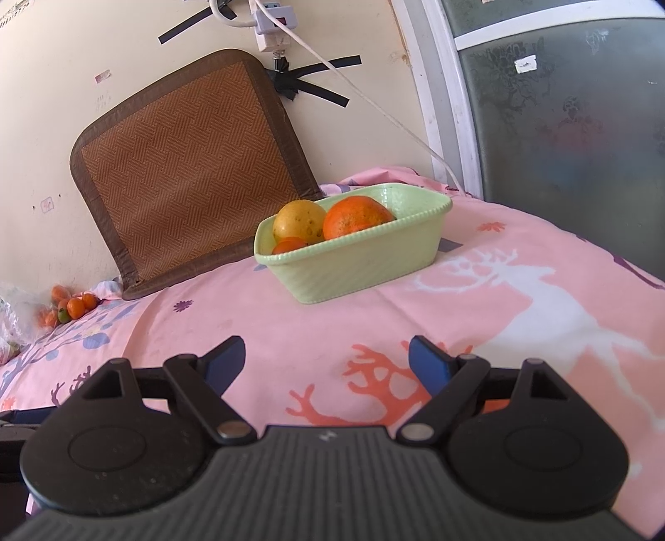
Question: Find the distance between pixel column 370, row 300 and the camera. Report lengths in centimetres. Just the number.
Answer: 23.8

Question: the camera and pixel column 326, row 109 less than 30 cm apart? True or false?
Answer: False.

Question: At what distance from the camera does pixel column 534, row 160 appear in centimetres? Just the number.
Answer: 34.9

